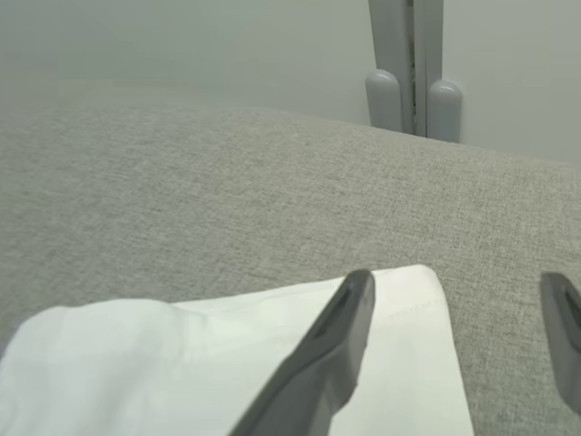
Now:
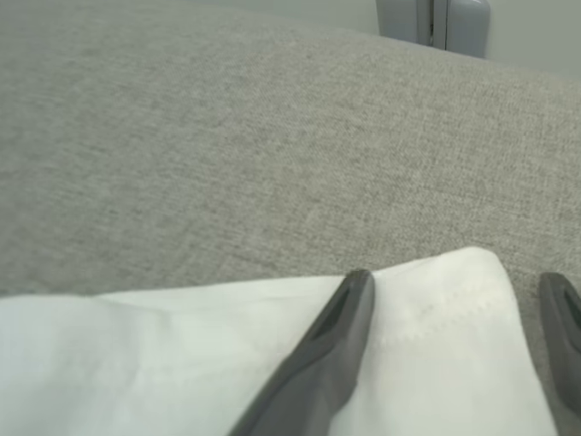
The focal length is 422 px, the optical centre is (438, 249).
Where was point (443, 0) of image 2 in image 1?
[423, 88]
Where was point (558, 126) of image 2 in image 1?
[486, 186]
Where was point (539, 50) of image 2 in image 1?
[505, 126]
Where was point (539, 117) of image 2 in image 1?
[473, 180]
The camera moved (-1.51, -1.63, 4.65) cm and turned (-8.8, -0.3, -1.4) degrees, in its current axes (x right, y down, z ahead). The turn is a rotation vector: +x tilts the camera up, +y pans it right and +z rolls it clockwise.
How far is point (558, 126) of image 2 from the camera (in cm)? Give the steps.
In image 1: (486, 186)
Lens distortion: small
Without the rotation = (486, 186) rotated by (8.8, 0.3, 1.4) degrees = (492, 119)
Parallax in x = 492 - 558 = -66 px
Pixels from centre = 492 - 438 = 54 px
Depth = (focal length * move right - pixels from centre * move ahead) / parallax = (422 * (-1.51) - 54 * 4.65) / (-66) = (-637.22 - 251.1) / (-66) = -888.32 / (-66) = 13.5 cm
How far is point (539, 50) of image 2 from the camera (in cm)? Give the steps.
In image 1: (505, 126)
Lens distortion: small
Without the rotation = (505, 126) rotated by (8.8, 0.3, 1.4) degrees = (515, 53)
Parallax in x = 515 - 539 = -24 px
Pixels from centre = 515 - 438 = 77 px
Depth = (focal length * move right - pixels from centre * move ahead) / parallax = (422 * (-1.51) - 77 * 4.65) / (-24) = (-637.22 - 358.05) / (-24) = -995.27 / (-24) = 41.5 cm
